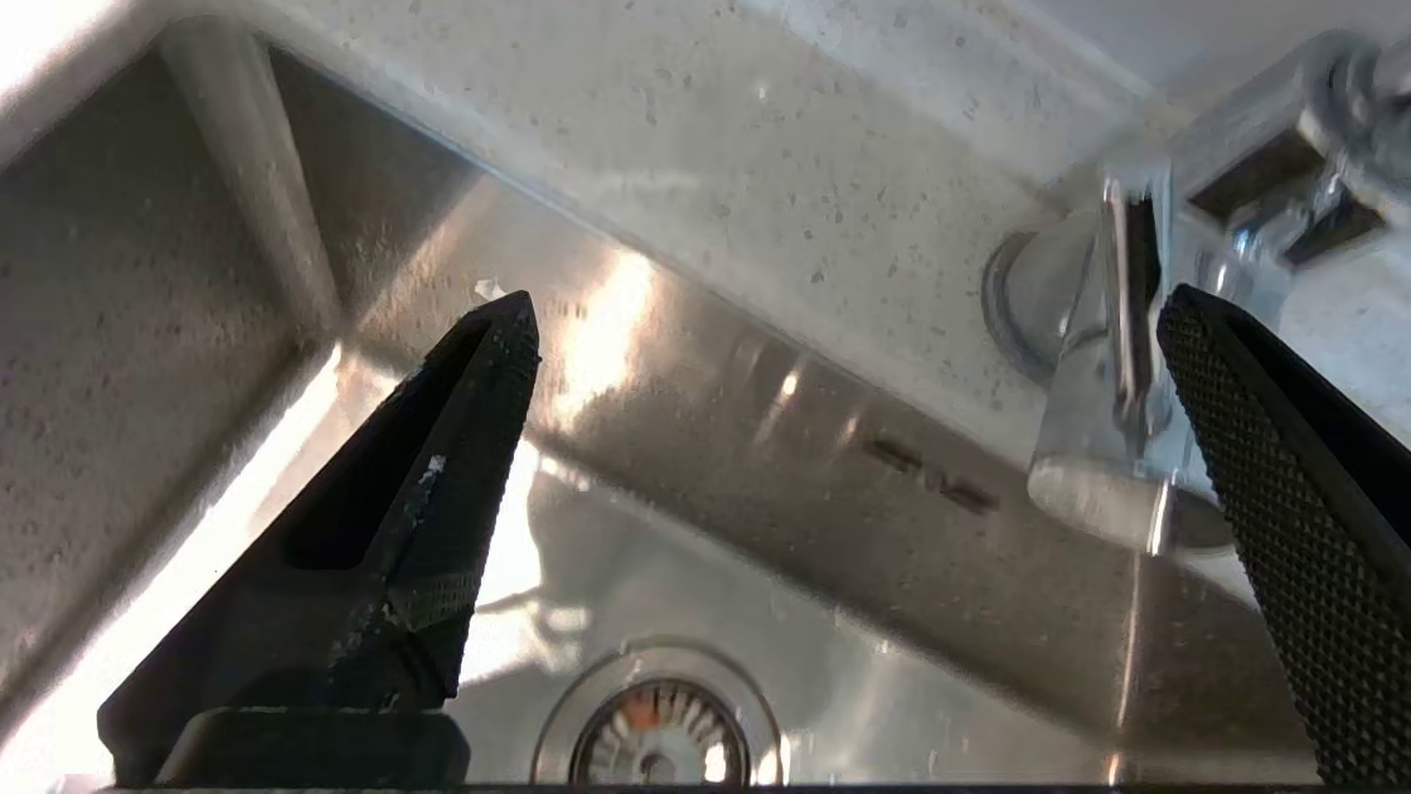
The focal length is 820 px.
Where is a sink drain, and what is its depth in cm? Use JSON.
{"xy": [660, 720], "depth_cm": 36.1}
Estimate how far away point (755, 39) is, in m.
0.274
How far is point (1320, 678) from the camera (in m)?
0.080
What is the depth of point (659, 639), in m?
0.372
